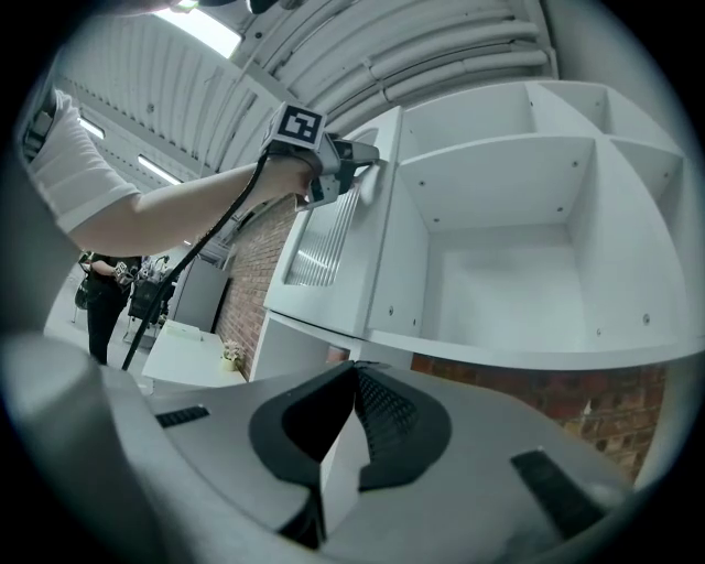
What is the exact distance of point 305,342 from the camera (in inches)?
17.62

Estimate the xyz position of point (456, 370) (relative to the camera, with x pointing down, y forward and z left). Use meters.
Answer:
(0.231, 0.349, -0.260)

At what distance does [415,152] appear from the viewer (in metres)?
0.402

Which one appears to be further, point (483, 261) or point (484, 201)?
point (483, 261)

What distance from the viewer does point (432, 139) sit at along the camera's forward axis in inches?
16.92

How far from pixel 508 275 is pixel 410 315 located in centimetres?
25.9

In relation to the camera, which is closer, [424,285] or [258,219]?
[424,285]

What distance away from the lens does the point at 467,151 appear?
211 millimetres

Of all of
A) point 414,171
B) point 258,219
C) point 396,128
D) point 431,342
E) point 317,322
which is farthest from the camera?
point 258,219

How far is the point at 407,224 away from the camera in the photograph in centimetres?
31.3

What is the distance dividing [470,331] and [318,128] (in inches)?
18.63

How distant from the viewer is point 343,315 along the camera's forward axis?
0.211m

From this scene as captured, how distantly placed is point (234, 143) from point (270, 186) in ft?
8.057

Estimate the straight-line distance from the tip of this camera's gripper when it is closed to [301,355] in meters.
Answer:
0.391

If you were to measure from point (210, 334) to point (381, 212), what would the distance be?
2.176 meters

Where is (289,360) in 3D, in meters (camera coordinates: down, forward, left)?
(0.218, 0.401, 0.172)

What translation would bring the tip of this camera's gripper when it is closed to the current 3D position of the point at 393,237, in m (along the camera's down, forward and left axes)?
(-0.122, 0.157, -0.073)

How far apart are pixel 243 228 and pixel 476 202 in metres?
3.571

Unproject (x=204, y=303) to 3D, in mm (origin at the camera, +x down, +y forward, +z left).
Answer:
(307, 1680, 1891)

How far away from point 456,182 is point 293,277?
0.397 m

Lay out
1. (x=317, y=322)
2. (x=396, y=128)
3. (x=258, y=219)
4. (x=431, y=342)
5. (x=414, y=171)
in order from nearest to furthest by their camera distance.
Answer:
(x=431, y=342), (x=317, y=322), (x=414, y=171), (x=396, y=128), (x=258, y=219)

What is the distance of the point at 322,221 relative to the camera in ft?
1.169

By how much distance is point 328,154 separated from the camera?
0.205m

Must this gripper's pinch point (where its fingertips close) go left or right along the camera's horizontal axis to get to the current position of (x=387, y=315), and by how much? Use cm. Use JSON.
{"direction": "right", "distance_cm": 5.8}

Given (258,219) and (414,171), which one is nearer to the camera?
(414,171)

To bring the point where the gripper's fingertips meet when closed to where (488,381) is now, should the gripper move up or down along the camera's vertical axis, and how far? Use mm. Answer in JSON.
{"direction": "down", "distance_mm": 192}

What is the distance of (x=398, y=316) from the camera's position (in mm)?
277
